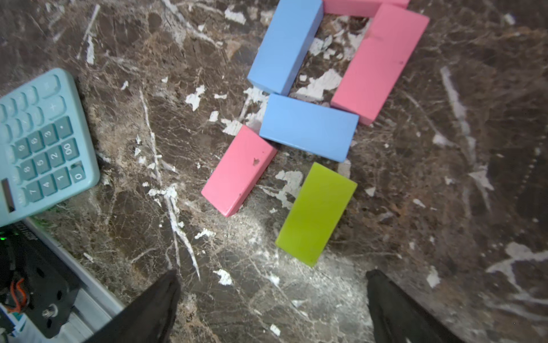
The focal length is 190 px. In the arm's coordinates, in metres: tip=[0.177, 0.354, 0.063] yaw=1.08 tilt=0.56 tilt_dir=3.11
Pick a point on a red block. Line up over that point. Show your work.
Red block: at (250, 154)
Going straight down, the gripper lands at: (287, 253)
Offset right in the picture ≈ -0.027 m
Offset up in the picture ≈ 0.064 m
Picture right, in the arm's axes = (cos(yaw), sin(yaw)) = (cos(1.08), sin(1.08)) = (0.471, 0.882)
Picture up, in the arm's axes = (-sin(yaw), cos(yaw)) = (-0.882, 0.471)
Move = offset right * picture right + offset up * picture up = -0.027 * (0.471, 0.882) + 0.064 * (-0.882, 0.471) = (-0.069, 0.006) m
Goal = tip + move = (0.177, 0.354) + (-0.069, 0.006) = (0.108, 0.360) m
Distance to move = sqrt((-0.069)^2 + 0.006^2) = 0.069 m
Already lined up (within 0.02 m)? 0.069 >= 0.02, so no
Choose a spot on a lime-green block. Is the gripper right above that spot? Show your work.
Lime-green block: at (326, 193)
Going straight down, the gripper lands at: (287, 253)
Offset right in the picture ≈ 0.026 m
Offset up in the picture ≈ 0.039 m
Picture right, in the arm's axes = (cos(yaw), sin(yaw)) = (cos(1.08), sin(1.08)) = (0.471, 0.882)
Picture up, in the arm's axes = (-sin(yaw), cos(yaw)) = (-0.882, 0.471)
Move = offset right * picture right + offset up * picture up = 0.026 * (0.471, 0.882) + 0.039 * (-0.882, 0.471) = (-0.022, 0.041) m
Goal = tip + move = (0.177, 0.354) + (-0.022, 0.041) = (0.155, 0.395) m
Distance to move = sqrt((-0.022)^2 + 0.041^2) = 0.047 m
Lined up (within 0.02 m)? 0.047 >= 0.02, so no
